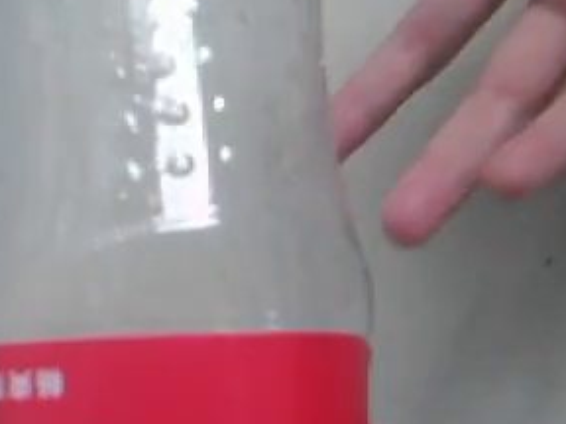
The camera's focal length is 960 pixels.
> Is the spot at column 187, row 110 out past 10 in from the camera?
no
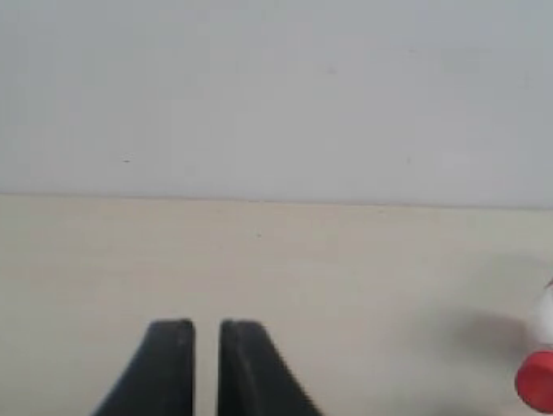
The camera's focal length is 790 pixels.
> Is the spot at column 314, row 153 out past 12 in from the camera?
yes
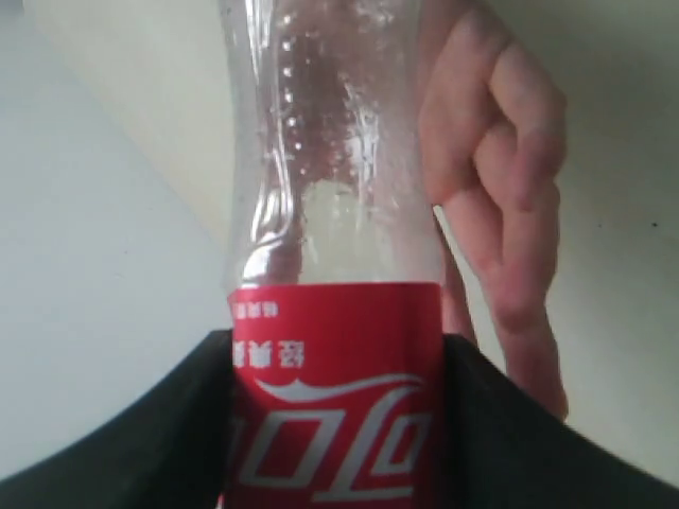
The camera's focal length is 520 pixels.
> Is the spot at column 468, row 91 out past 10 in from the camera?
no
